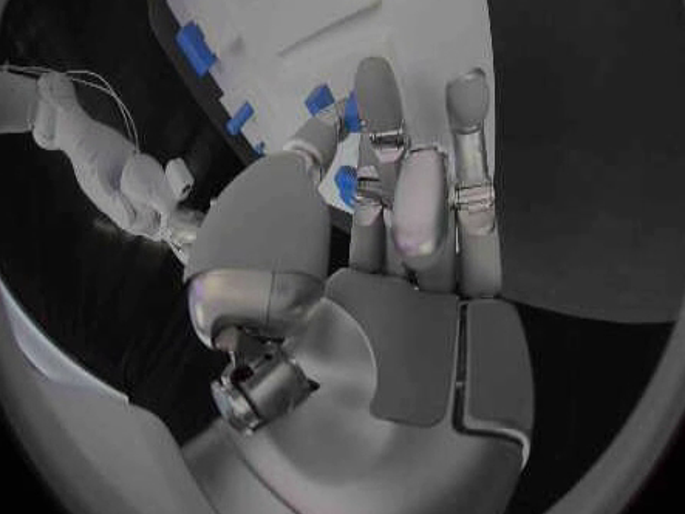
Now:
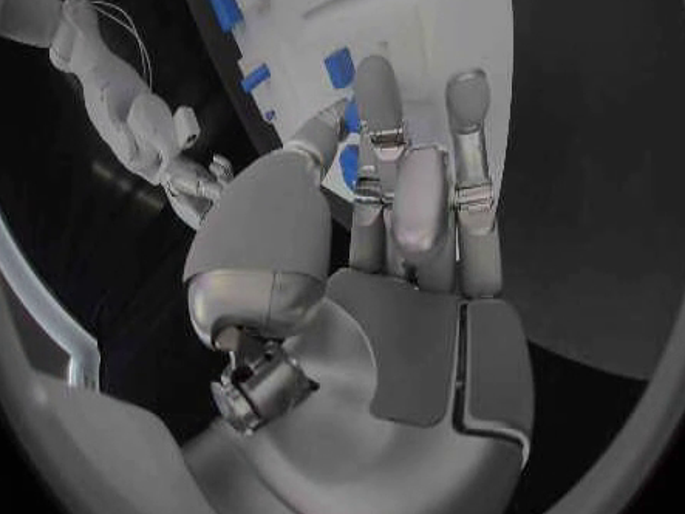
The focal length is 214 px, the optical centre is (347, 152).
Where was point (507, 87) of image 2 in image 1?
[491, 101]
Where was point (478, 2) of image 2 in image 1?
[454, 25]
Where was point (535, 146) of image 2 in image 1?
[524, 148]
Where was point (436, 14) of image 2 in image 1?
[412, 42]
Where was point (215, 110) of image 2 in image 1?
[206, 142]
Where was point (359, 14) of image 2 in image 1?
[333, 51]
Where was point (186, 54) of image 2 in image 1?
[168, 95]
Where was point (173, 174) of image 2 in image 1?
[175, 228]
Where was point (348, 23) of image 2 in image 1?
[324, 60]
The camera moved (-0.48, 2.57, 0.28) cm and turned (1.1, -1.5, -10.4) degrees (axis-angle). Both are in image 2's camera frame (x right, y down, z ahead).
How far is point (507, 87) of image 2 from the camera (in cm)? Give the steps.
Same point in image 1: (491, 101)
Lens distortion: too large to triangulate
Estimated depth ≈ 10.7 cm
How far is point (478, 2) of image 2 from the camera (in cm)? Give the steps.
Same point in image 1: (454, 25)
Lens distortion: too large to triangulate
Estimated depth ≈ 9.4 cm
